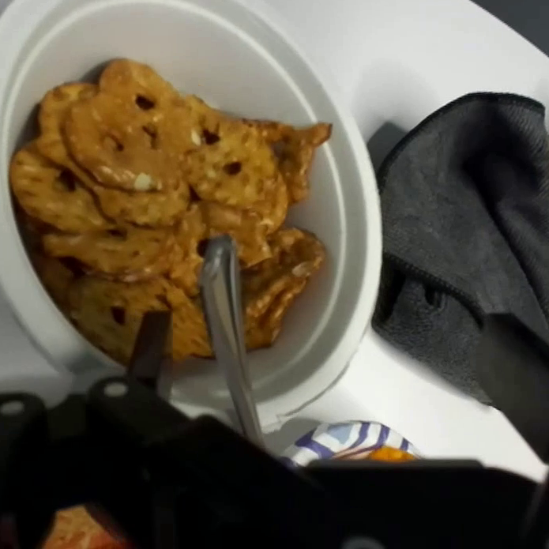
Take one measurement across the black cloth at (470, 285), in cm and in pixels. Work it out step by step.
Physical size ~ 16.2 cm
Endpoints: (468, 393), (474, 94)
Size in pixels = sqrt((474 - 468)**2 + (393 - 94)**2) = 299 px
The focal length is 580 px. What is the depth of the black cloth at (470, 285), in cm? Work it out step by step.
Depth = focal length * physical size / size in pixels = 580 * 16.2 / 299 = 31.4 cm
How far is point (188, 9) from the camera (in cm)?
20.0
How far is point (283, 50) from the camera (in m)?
0.22
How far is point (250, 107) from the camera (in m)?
0.23
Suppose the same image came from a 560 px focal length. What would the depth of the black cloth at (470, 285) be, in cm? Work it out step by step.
Depth = focal length * physical size / size in pixels = 560 * 16.2 / 299 = 30.3 cm
